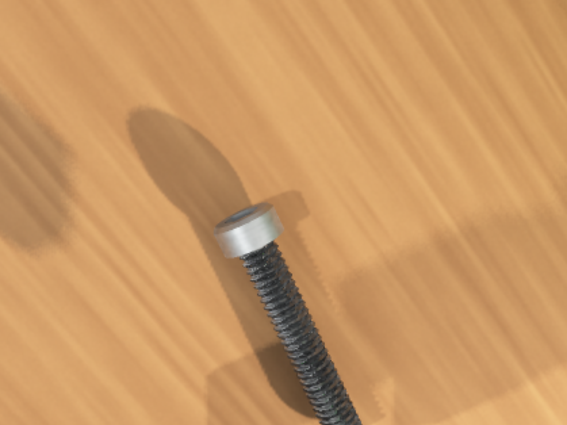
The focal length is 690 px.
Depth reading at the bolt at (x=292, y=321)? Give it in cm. About 13 centimetres
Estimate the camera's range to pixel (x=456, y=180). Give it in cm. About 14 centimetres
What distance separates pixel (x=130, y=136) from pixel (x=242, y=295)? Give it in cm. About 4 centimetres
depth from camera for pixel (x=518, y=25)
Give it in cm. About 14 centimetres
